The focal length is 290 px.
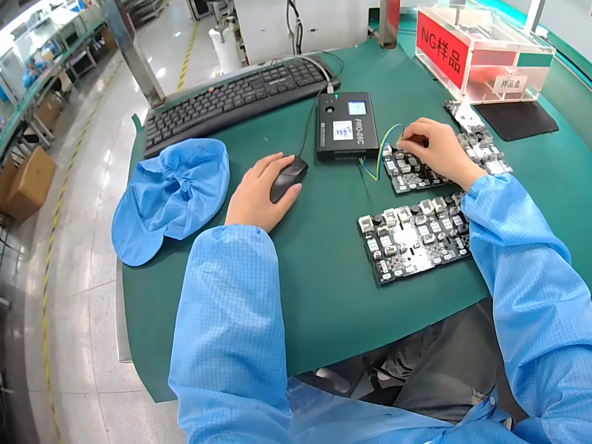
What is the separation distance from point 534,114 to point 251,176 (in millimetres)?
661

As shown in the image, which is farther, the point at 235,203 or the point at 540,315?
the point at 235,203

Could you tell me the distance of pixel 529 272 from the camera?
0.840 ft

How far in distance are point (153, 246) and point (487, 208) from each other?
48.5cm

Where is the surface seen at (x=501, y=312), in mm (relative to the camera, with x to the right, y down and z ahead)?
(250, 112, 269)

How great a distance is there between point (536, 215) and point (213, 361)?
449 mm

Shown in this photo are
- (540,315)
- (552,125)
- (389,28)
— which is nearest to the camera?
(540,315)

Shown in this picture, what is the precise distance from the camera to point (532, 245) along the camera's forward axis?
0.862 feet

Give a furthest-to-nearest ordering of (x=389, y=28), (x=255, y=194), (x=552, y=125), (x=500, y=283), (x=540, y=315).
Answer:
(x=389, y=28) > (x=552, y=125) > (x=255, y=194) > (x=500, y=283) > (x=540, y=315)

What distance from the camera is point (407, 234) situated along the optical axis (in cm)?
36.6

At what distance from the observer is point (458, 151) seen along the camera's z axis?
34.5 centimetres

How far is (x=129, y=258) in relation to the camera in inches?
16.80

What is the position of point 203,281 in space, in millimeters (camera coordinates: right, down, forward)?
(-114, 71, 330)

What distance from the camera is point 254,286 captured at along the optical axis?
330mm

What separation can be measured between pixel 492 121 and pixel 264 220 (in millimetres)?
515

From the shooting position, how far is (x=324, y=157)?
0.448 metres

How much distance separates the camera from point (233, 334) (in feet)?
0.976

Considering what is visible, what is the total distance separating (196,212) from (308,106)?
28.5 centimetres

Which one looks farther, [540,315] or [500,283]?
[500,283]

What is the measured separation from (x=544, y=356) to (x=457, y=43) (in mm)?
563

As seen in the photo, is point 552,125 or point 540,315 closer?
point 540,315

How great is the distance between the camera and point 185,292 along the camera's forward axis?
13.59 inches

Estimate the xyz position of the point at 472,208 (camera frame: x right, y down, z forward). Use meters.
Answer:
(0.226, -0.020, 0.316)
